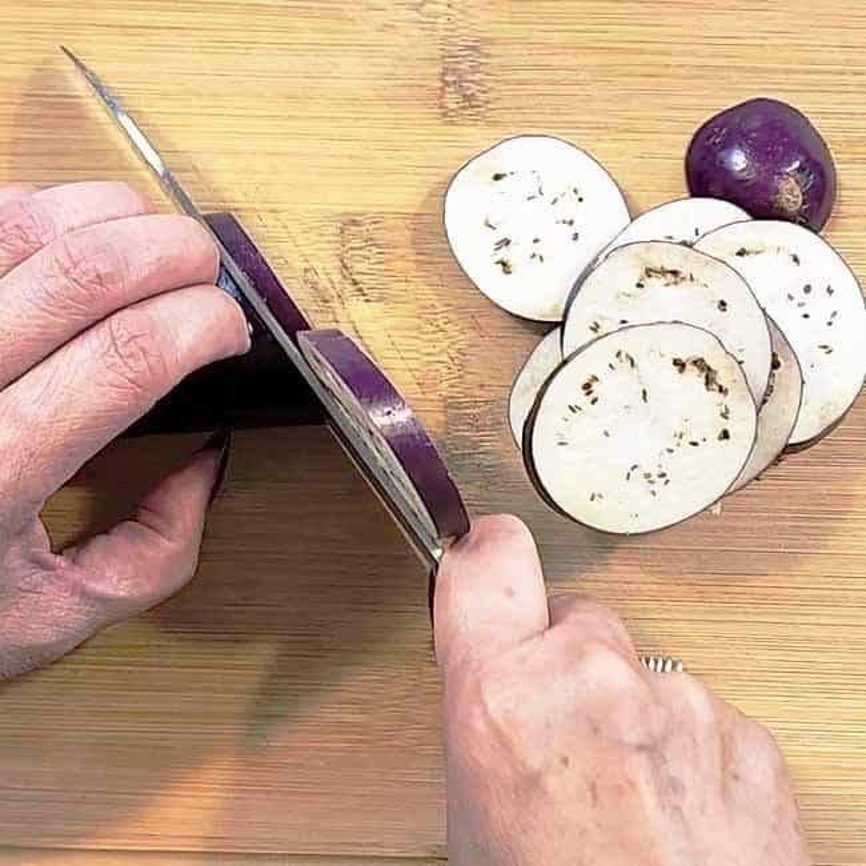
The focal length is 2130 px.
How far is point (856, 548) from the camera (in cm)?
63.4
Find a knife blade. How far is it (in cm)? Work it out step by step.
Location: (272, 325)
Endpoints: (64, 45), (436, 569)
Apparent size = sqrt((436 - 64)^2 + (569 - 45)^2) = 643 px
True size: about 18.0 cm
Depth = focal length * true size / apparent size = 2130 * 18.0 / 643 = 59.6 cm
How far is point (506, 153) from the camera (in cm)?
63.6
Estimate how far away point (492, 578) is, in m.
0.538
